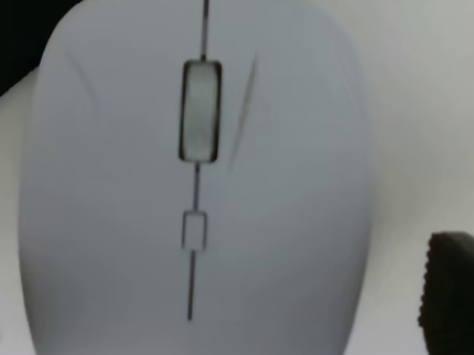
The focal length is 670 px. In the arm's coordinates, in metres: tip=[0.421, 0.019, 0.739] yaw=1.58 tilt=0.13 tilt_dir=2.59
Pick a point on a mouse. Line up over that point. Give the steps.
Mouse: pixel (196, 157)
Spot straight below the gripper: (210, 258)
Offset right in the image ≈ -0.003 m
Offset up in the image ≈ 0.023 m
Image right, in the arm's axes = (cos(yaw), sin(yaw)) = (cos(1.58), sin(1.58)) = (-0.009, 1.000)
Image up, in the arm's axes = (-sin(yaw), cos(yaw)) = (-1.000, -0.009)
Move = offset right * image right + offset up * image up = -0.003 * (-0.009, 1.000) + 0.023 * (-1.000, -0.009) = (-0.023, -0.003) m
Goal = tip + move = (0.421, 0.019) + (-0.023, -0.003) = (0.398, 0.016) m
Distance to move = sqrt((-0.023)^2 + (-0.003)^2) = 0.023 m
Already lined up (within 0.02 m)? 0.023 >= 0.02, so no
